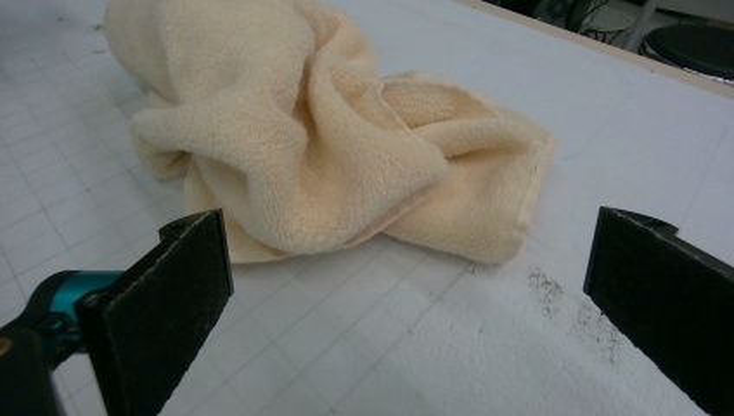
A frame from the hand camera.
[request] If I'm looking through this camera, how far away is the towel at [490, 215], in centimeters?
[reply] approx. 17.7 centimeters
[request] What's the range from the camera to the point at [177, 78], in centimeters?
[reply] approx. 18.3 centimeters
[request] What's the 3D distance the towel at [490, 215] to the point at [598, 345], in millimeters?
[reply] approx. 76 millimeters
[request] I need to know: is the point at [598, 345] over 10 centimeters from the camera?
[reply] yes
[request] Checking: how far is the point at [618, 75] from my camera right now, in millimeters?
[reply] approx. 348 millimeters
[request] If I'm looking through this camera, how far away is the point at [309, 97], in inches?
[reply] approx. 7.6 inches
